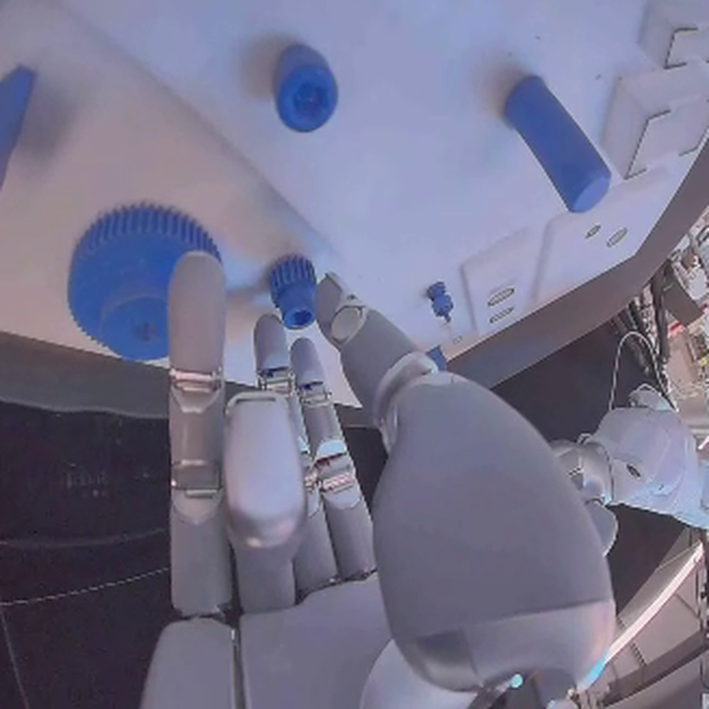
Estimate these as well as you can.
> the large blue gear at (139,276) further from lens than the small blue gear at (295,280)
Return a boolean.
false
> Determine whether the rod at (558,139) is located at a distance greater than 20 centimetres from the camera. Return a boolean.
false
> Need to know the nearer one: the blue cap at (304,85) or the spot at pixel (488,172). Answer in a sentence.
Between the blue cap at (304,85) and the spot at pixel (488,172), the one closer to the camera is the blue cap at (304,85).
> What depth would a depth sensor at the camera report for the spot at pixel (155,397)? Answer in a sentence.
Looking through the camera, the spot at pixel (155,397) is about 18 centimetres away.
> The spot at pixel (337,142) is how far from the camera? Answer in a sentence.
In this image, the depth of the spot at pixel (337,142) is roughly 8 centimetres.
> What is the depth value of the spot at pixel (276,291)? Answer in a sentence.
The spot at pixel (276,291) appears at a camera distance of 13 centimetres.
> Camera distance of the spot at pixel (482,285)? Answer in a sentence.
From where the picture was taken, the spot at pixel (482,285) is about 20 centimetres away.
